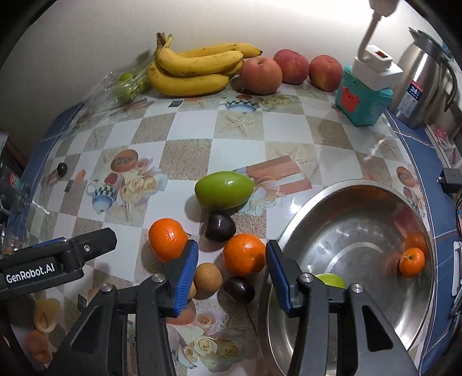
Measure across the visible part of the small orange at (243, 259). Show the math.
Physical size ≈ 3.5 cm
Edge pixels: (243, 233), (243, 276)
Apparent size = 276 - 233 = 43 px
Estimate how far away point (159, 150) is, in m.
0.22
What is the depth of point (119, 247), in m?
0.17
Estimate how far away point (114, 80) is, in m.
0.32
